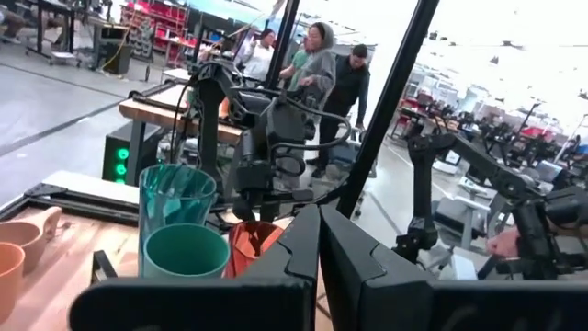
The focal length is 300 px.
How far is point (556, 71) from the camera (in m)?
3.805
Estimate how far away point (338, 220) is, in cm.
9.0
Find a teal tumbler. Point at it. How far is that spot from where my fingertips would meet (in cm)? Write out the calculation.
Where the fingertips would meet: pixel (323, 220), depth ≈ 11.0 cm
Teal tumbler: pixel (176, 187), depth ≈ 41.3 cm
Ahead = object depth - fingertip depth = 41.3 - 11.0 = 30.3 cm
Right of the fingertips ≈ -17.6 cm
Down from the fingertips ≈ 0.7 cm
Straight-line distance = √(ahead² + right² + down²) = √(30.3² + (-17.6)² + 0.7²) = 35.0 cm
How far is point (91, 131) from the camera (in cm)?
308.2
